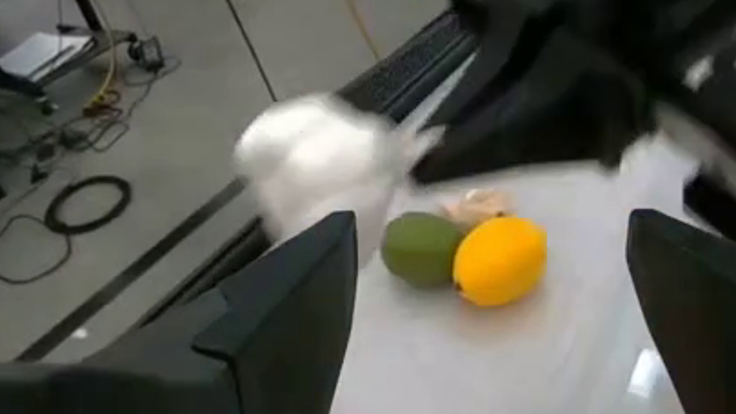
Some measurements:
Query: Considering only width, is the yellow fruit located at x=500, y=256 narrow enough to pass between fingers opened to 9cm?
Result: yes
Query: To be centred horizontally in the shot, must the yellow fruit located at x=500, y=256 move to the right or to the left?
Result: left
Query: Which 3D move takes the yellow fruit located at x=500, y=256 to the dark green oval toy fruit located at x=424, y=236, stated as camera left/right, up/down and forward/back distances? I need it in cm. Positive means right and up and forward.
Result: -4.8, 0.9, 2.4
